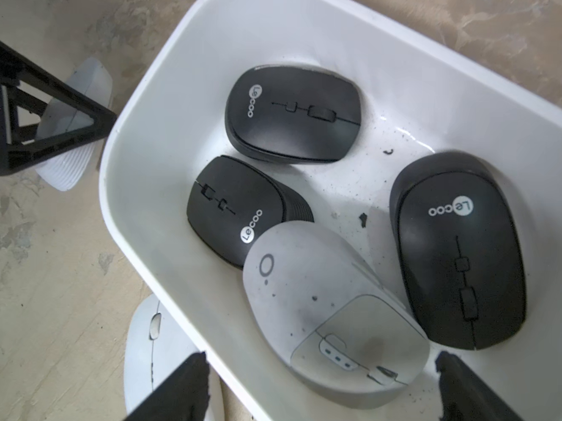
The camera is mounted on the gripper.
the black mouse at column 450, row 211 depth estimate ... 6 inches
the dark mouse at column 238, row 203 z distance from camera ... 7 inches
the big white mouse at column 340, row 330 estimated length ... 4 inches
